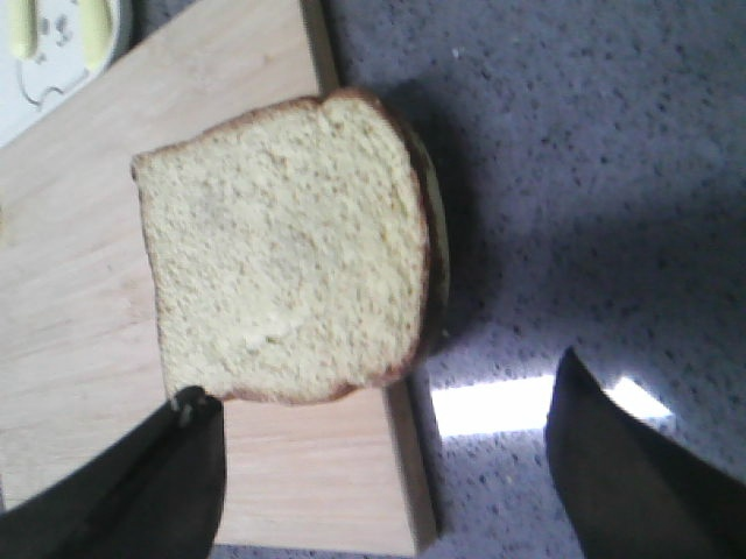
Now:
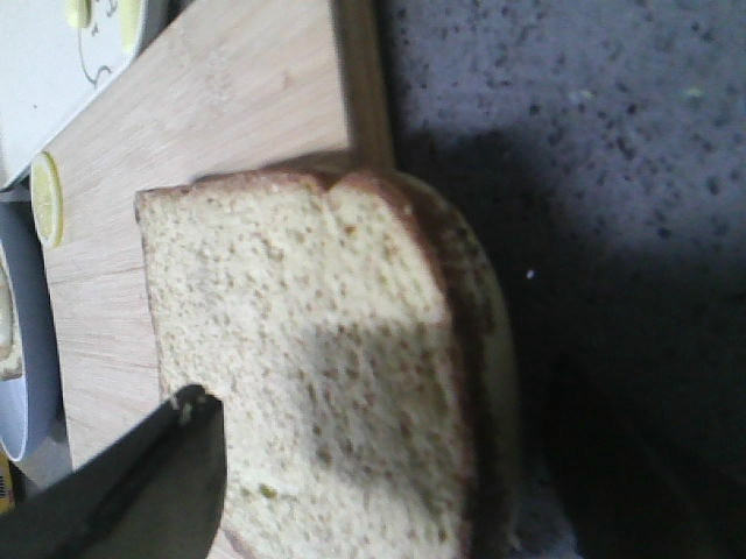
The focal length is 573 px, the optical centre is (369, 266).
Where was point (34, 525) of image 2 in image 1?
on the gripper
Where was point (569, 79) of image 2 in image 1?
[452, 43]
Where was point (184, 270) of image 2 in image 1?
[188, 202]
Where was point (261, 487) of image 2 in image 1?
[267, 338]
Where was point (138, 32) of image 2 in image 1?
[109, 48]
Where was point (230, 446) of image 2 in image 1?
[238, 320]
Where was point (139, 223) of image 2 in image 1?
[136, 180]
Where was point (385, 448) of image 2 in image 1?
[371, 253]
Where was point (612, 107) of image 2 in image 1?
[476, 54]
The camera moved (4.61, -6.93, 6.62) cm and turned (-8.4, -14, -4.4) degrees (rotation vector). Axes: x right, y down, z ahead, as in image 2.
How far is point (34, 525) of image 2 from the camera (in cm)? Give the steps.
Same point in image 1: it moves with the camera, so can't triangulate
Depth ≈ 6.9 cm
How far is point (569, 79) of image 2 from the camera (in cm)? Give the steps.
Same point in image 1: (452, 43)
Lens distortion: small
With the camera's turn undone = (452, 43) rotated by (8.4, 14, 4.4) degrees = (640, -69)
Parallax in y = -69 - 79 = -148 px
Pixels from centre = -69 - 266 = -335 px
Depth = (focal length * move down - pixels from centre * move ahead) / parallax = (573 * (-6.93) - (-335) * 6.62) / (-148) = (-3970.89 - (-2217.7)) / (-148) = -1753.19 / (-148) = 11.8 cm
